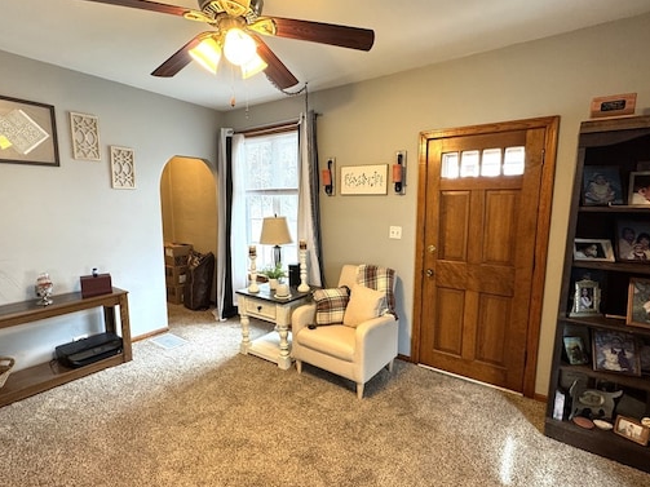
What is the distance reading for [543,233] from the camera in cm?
237

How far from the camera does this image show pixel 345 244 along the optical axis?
10.9 feet

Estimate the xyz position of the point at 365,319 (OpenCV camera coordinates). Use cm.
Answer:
(32, 62, 270)

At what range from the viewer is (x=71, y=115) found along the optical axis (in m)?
2.80

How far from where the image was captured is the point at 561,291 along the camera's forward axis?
80.2 inches

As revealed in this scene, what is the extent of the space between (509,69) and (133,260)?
3693 mm

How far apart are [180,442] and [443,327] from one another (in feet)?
7.03

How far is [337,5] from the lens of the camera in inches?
75.1

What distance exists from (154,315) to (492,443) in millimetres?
3316

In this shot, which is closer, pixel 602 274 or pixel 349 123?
pixel 602 274

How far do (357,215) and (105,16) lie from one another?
2.31 metres

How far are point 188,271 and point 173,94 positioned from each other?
2.35 meters

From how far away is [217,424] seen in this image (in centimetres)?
219

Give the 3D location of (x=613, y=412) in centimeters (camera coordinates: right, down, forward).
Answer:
(180, 106, 212)

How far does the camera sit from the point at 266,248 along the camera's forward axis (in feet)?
13.5

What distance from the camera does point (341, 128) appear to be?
321cm

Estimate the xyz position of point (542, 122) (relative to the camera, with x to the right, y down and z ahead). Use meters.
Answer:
(1.47, -0.82, 2.31)

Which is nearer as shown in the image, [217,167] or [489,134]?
[489,134]

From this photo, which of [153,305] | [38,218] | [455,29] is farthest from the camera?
[153,305]

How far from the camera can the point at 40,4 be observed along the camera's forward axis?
1.85 meters

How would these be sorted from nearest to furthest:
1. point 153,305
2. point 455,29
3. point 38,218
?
point 455,29, point 38,218, point 153,305

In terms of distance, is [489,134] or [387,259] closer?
[489,134]

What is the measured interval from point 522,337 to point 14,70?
4327 mm
